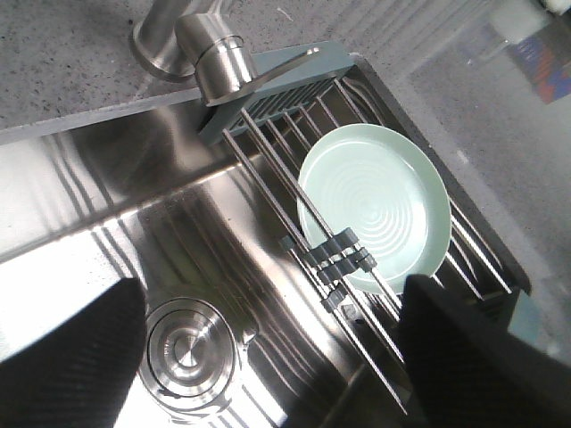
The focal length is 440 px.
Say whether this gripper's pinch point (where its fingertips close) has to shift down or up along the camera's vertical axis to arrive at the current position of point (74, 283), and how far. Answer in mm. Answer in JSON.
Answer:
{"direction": "down", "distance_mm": 52}

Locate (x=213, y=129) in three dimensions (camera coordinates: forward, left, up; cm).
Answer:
(40.5, 5.6, 6.1)

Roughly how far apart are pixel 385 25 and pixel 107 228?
52.2 centimetres

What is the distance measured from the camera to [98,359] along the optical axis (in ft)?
0.28

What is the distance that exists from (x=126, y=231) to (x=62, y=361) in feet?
1.34

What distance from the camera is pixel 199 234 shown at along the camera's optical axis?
0.52 m

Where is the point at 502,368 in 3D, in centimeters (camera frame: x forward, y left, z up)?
(7.3, -3.8, -2.9)

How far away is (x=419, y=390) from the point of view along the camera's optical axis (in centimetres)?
10.5

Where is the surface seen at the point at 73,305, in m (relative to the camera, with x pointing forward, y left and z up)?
(0.403, 0.183, -0.100)

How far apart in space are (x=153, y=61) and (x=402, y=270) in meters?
0.33

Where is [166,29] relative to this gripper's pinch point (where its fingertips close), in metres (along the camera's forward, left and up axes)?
(0.173, 0.072, 0.141)

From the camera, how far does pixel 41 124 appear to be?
0.830 feet

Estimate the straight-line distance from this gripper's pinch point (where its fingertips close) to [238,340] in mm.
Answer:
401

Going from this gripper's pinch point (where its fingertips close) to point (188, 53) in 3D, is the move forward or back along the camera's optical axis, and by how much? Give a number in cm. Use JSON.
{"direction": "forward", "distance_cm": 16.9}

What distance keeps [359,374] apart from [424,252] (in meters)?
0.19

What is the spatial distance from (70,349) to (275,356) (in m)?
0.46

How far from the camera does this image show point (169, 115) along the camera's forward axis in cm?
33.2

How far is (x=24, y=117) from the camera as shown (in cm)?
24.9

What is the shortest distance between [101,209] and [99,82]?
0.518 feet

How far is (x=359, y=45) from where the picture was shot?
1.953 ft

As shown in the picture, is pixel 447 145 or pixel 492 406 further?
pixel 447 145

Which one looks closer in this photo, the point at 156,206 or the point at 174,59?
the point at 174,59

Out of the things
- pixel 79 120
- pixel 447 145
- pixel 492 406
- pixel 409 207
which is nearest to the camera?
pixel 492 406

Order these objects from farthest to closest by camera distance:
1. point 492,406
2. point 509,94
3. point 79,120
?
point 509,94 > point 79,120 > point 492,406

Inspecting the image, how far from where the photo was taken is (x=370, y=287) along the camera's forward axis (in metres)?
0.44

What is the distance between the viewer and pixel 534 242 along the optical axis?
58.3cm

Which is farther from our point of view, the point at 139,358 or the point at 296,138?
the point at 296,138
